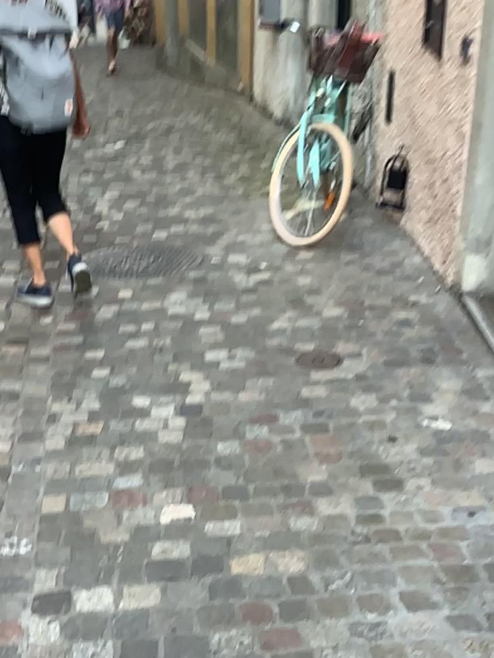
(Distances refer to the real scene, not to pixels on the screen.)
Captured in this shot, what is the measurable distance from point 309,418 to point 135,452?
2.16 ft

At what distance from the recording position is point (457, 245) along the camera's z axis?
4421mm

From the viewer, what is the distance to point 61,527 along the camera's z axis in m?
3.07

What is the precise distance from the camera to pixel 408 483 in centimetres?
328

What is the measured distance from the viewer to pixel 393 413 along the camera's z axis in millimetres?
3807

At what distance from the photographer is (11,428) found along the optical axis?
12.3ft

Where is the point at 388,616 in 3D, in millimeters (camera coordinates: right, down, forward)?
(349, 709, 2567)

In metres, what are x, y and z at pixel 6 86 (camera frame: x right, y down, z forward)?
(-1.02, -1.02, 4.49)

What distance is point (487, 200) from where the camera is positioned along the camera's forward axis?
4.23 metres

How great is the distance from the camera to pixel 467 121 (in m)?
4.25

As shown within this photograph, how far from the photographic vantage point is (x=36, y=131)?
15.3 feet

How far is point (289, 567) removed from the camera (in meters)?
2.82

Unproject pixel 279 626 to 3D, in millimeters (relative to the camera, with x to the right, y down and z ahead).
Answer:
(80, 731, 2546)
